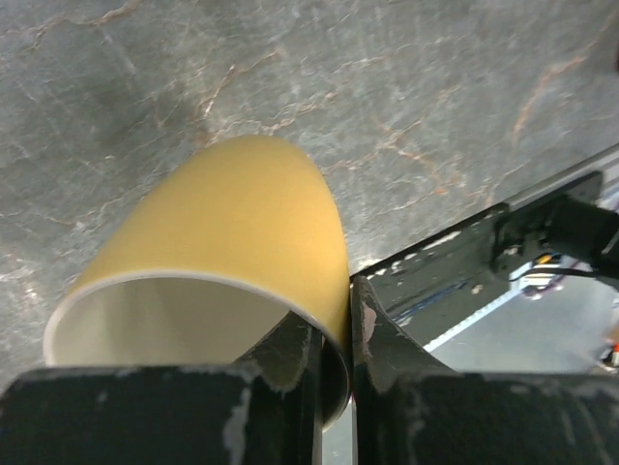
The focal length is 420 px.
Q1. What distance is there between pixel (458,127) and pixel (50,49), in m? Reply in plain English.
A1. The vector from pixel (458,127) to pixel (50,49) has a length of 0.281m.

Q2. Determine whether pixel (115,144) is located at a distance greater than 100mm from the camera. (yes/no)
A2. yes

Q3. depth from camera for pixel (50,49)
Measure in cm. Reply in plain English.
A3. Looking through the camera, pixel (50,49) is about 19.6cm away.

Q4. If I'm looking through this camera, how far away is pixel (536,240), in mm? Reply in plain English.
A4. Relative to the camera, pixel (536,240) sits at a depth of 443mm.

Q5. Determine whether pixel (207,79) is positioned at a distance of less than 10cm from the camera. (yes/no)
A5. no

